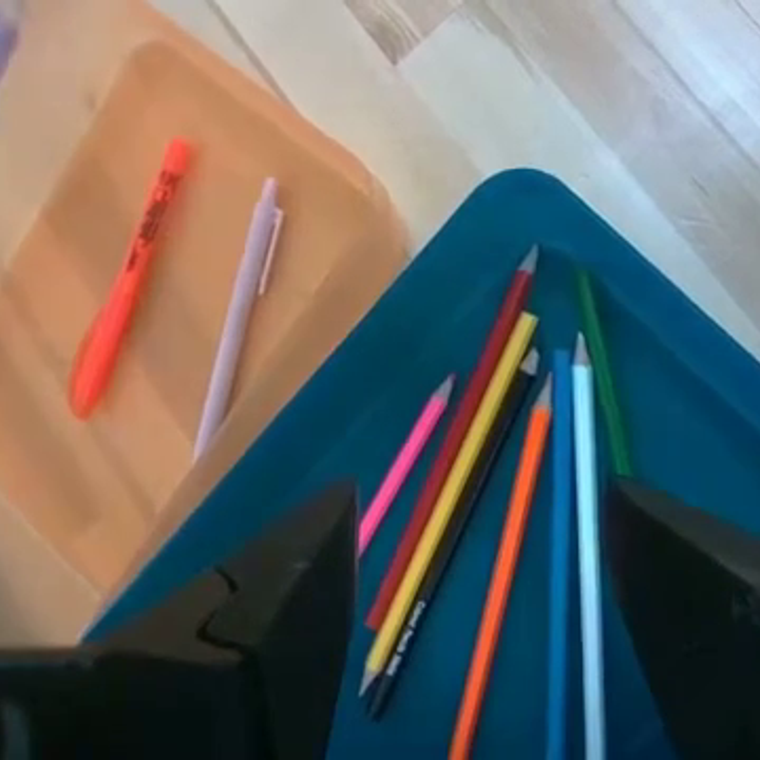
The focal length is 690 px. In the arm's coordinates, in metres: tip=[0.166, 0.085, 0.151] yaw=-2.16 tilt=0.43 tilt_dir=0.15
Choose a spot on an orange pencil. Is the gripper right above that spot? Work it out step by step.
Orange pencil: at (537, 429)
Going straight down, the gripper lands at: (563, 413)
Error right in the image ~ -0.010 m
Error up in the image ~ -0.007 m
Image right, in the arm's axes = (cos(yaw), sin(yaw)) = (cos(-2.16), sin(-2.16)) = (-0.556, -0.831)
Image up, in the arm's axes = (-sin(yaw), cos(yaw)) = (0.831, -0.556)
Move = error right * image right + error up * image up = -0.010 * (-0.556, -0.831) + (-0.007) * (0.831, -0.556) = (0.000, 0.012) m
Target = tip + move = (0.166, 0.085) + (0.000, 0.012) = (0.166, 0.097) m
Length of the move = sqrt(0.000**2 + 0.012**2) = 0.012 m
Lined up (within 0.02 m)? 0.012 < 0.02, so yes
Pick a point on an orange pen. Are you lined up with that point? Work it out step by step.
Orange pen: at (102, 345)
Going straight down, the gripper lands at: (563, 413)
Error right in the image ~ -0.216 m
Error up in the image ~ 0.026 m
Image right, in the arm's axes = (cos(yaw), sin(yaw)) = (cos(-2.16), sin(-2.16)) = (-0.556, -0.831)
Image up, in the arm's axes = (-sin(yaw), cos(yaw)) = (0.831, -0.556)
Move = error right * image right + error up * image up = -0.216 * (-0.556, -0.831) + 0.026 * (0.831, -0.556) = (0.142, 0.165) m
Target = tip + move = (0.166, 0.085) + (0.142, 0.165) = (0.308, 0.250) m
Length of the move = sqrt(0.142**2 + 0.165**2) = 0.218 m
Lined up (within 0.02 m)? 0.218 >= 0.02, so no
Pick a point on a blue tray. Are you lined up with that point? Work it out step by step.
Blue tray: at (739, 450)
Going straight down, the gripper lands at: (563, 413)
Error right in the image ~ 0.064 m
Error up in the image ~ -0.013 m
Image right, in the arm's axes = (cos(yaw), sin(yaw)) = (cos(-2.16), sin(-2.16)) = (-0.556, -0.831)
Image up, in the arm's axes = (-sin(yaw), cos(yaw)) = (0.831, -0.556)
Move = error right * image right + error up * image up = 0.064 * (-0.556, -0.831) + (-0.013) * (0.831, -0.556) = (-0.046, -0.046) m
Target = tip + move = (0.166, 0.085) + (-0.046, -0.046) = (0.120, 0.039) m
Length of the move = sqrt((-0.046)**2 + (-0.046)**2) = 0.065 m
Lined up (within 0.02 m)? 0.065 >= 0.02, so no
